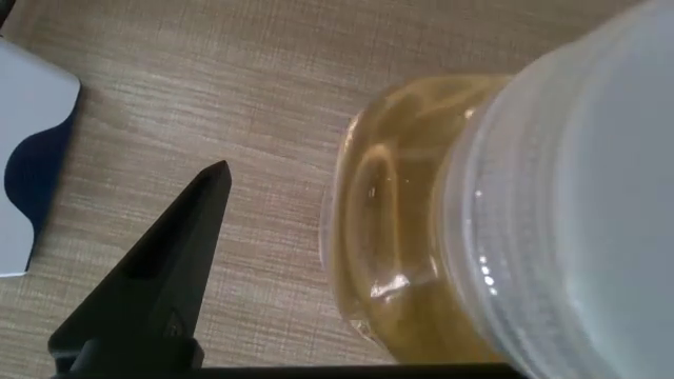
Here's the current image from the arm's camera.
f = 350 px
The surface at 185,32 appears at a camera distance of 204 millimetres.
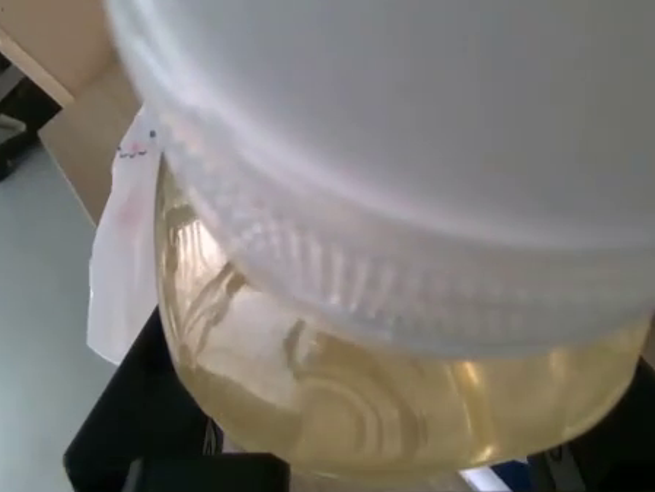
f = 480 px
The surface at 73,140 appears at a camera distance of 568 millimetres.
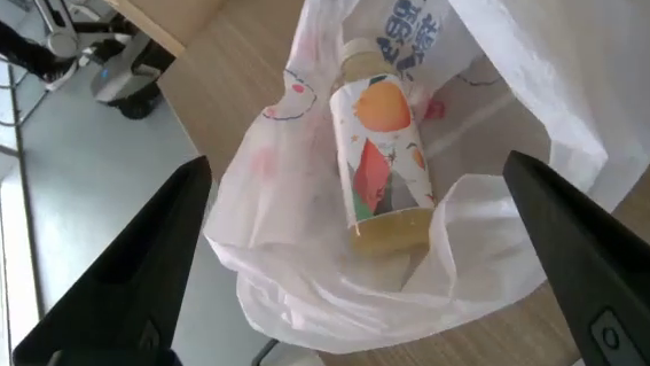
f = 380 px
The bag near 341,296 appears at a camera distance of 180 millimetres.
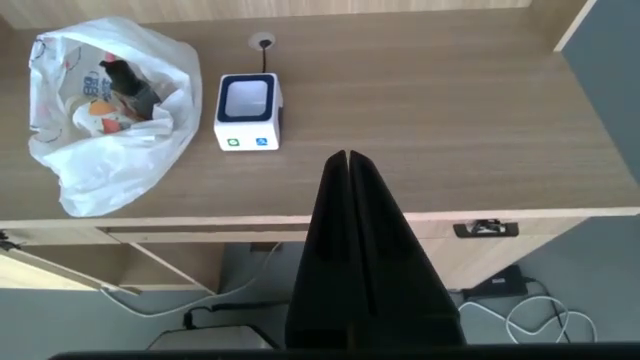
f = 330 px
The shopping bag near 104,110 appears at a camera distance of 514 millimetres.
